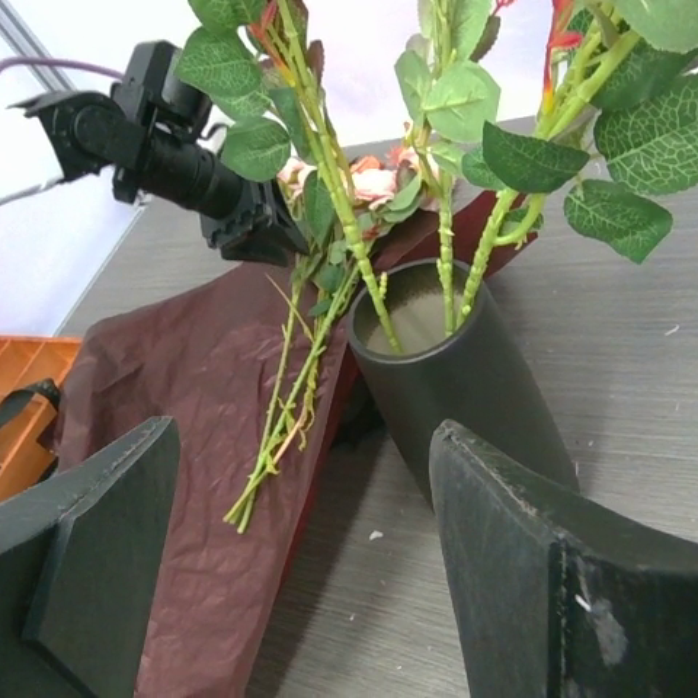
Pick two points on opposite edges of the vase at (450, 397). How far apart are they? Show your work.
True size ≈ 7.8 cm
Edge pixels: (389, 428), (524, 360)
Apparent size = √((524 − 389)² + (428 − 360)²) = 151 px
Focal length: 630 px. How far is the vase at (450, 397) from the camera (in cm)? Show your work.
Distance from the camera = focal length × true size ÷ apparent size = 630 × 7.8 ÷ 151 = 32.5 cm
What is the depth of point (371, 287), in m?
0.32
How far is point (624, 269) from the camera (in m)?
0.52
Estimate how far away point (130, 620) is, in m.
0.11
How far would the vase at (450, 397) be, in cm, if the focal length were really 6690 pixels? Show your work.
Distance from the camera = focal length × true size ÷ apparent size = 6690 × 7.8 ÷ 151 = 345.6 cm
